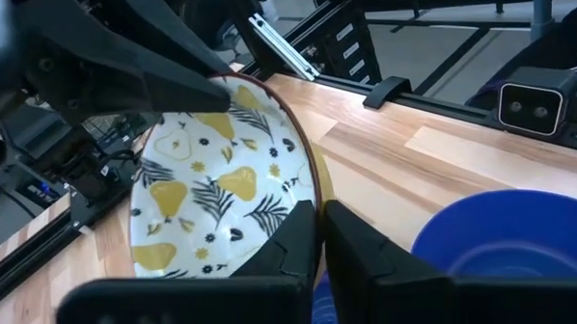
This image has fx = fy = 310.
<question>Could you estimate how far the point at (288, 229) is from the camera? Tell me briefly.</question>
<answer>81 mm or so.</answer>
<question>Report the depth value at the point at (191, 55). Answer in a sentence.</question>
<answer>I'd say 149 mm.</answer>
<question>The point at (501, 125): less than 600 mm from camera?</question>
<answer>yes</answer>
<question>quick q: the point at (412, 52) farther from cam than the point at (422, 211)?</question>
<answer>yes</answer>
<question>Depth of the point at (395, 80) from the viewer? Tell me briefly.</question>
<answer>Roughly 403 mm.</answer>
